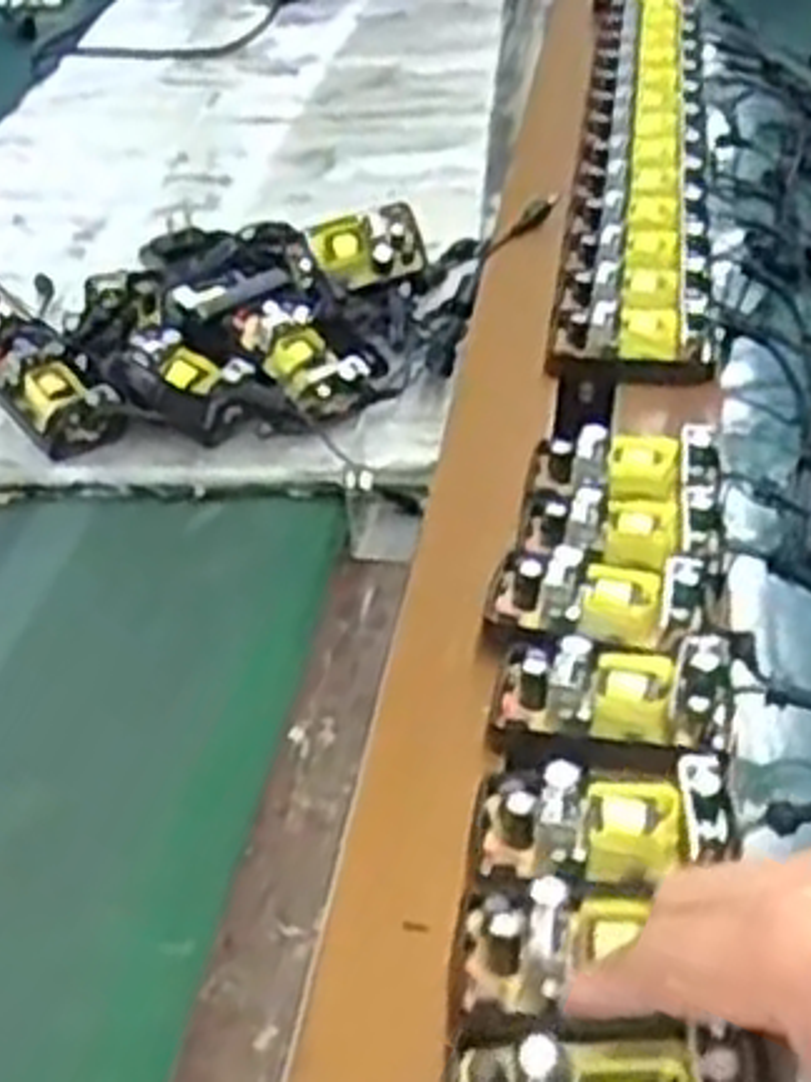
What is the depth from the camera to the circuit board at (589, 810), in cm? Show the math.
Opposite edges: (474, 826), (733, 813)
Real span across the view ≈ 7.9 cm
Span in pixels = √((733 − 474)² + (826 − 813)²) = 259 px
Focal length ≈ 1510 px
Distance = focal length × real span / span in pixels = 1510 × 7.9 / 259 = 46.1 cm
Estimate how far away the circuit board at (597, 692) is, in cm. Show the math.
Opposite edges: (499, 680), (733, 694)
Real span across the view ≈ 8.0 cm
Span in pixels = √((733 − 499)² + (694 − 680)²) = 234 px
Distance = focal length × real span / span in pixels = 1510 × 8.0 / 234 = 51.6 cm
